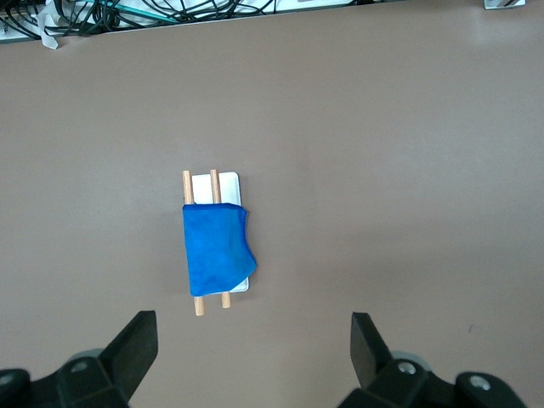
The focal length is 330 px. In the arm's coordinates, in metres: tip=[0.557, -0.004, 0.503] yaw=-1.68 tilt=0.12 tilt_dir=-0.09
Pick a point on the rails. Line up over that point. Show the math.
Rails: at (199, 305)
Where the gripper would land: (271, 245)
Gap right in the image ≈ -0.120 m
Gap up in the image ≈ -0.089 m
Image right, in the arm's axes = (cos(yaw), sin(yaw)) = (cos(-1.68), sin(-1.68)) = (-0.109, -0.994)
Image up, in the arm's axes = (-sin(yaw), cos(yaw)) = (0.994, -0.109)
Move = gap right · image right + gap up · image up = -0.120 · (-0.109, -0.994) + (-0.089) · (0.994, -0.109) = (-0.075, 0.129) m
New position = tip + move = (0.557, -0.004) + (-0.075, 0.129) = (0.482, 0.125) m
Length of the move = √((-0.075)² + 0.129²) = 0.149 m
Lined up before the move (within 0.02 m)? 0.149 ≥ 0.02, so no
